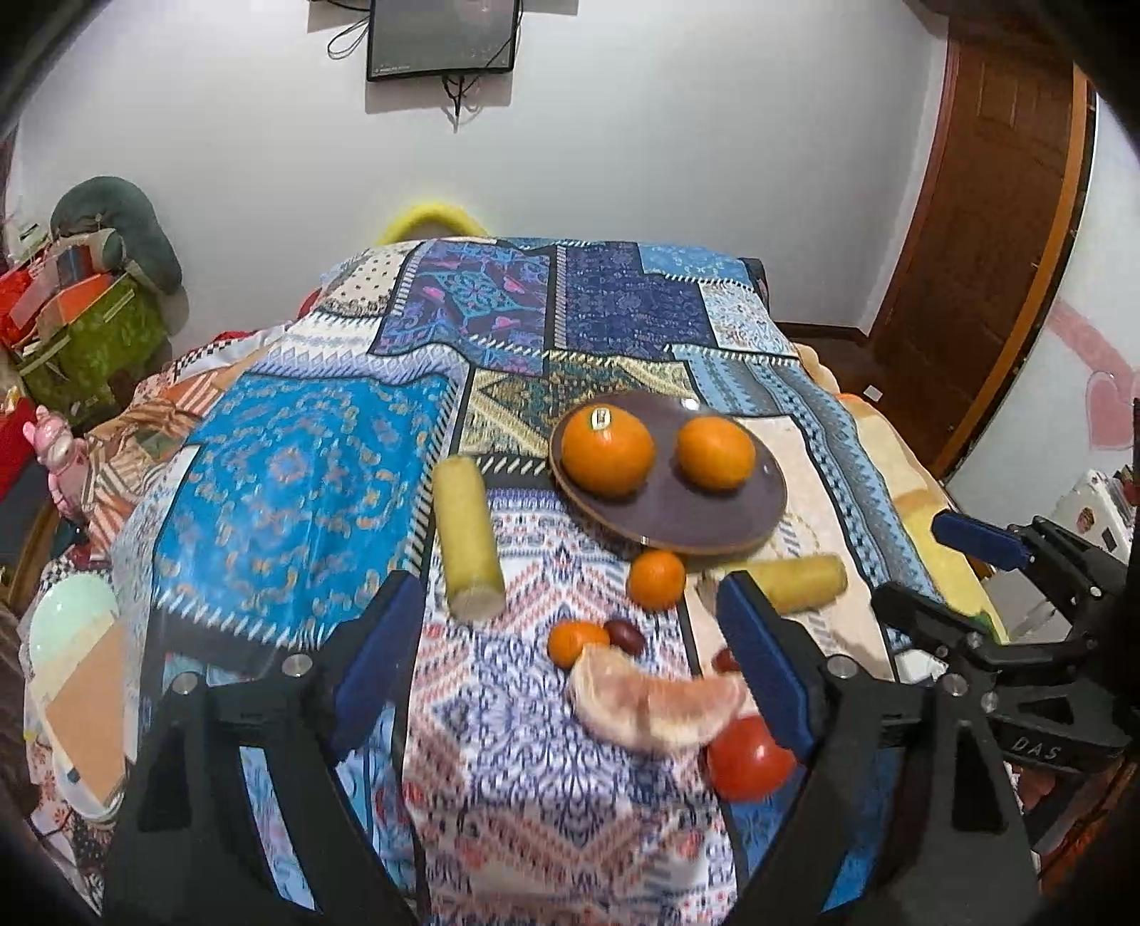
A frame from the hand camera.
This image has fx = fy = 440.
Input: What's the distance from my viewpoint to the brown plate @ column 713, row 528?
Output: 30.0 cm or so.
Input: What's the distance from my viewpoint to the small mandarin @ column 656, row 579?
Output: 25.3 cm or so.
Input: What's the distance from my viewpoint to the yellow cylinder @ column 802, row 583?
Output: 25.2 cm or so.
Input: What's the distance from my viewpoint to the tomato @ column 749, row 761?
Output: 15.9 cm or so.
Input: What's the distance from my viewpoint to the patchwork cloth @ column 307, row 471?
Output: 27.4 cm or so.
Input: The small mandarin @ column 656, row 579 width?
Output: Around 3.6 cm, I'd say.
